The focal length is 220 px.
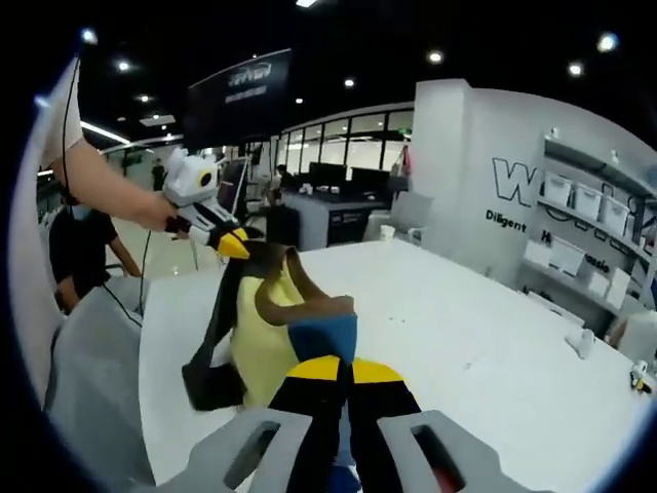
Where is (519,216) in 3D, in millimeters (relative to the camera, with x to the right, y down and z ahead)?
(1992, -456, 1774)

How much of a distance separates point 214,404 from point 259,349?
0.205 meters

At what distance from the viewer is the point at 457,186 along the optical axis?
7.173 feet

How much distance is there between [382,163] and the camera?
12.262 feet

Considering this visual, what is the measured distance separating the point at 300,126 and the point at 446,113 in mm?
4802

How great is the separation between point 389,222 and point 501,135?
1.820 metres

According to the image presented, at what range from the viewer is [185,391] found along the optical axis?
9.63 inches

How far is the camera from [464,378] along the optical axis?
340 mm

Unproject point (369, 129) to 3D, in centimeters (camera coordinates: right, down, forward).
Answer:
(57.4, -255.5, 380.7)

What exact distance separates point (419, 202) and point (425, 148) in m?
0.773

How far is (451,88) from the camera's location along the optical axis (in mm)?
1795

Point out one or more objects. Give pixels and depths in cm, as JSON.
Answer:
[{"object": "garment", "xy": [262, 329], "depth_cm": 16.9}]

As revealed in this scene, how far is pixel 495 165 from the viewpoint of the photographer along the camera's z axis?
6.164 feet

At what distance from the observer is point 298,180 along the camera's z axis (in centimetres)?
283.0

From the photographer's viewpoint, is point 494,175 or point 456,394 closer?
point 456,394

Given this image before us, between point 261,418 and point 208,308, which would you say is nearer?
point 261,418

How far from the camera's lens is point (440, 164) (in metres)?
2.232

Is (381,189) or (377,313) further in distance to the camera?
(381,189)
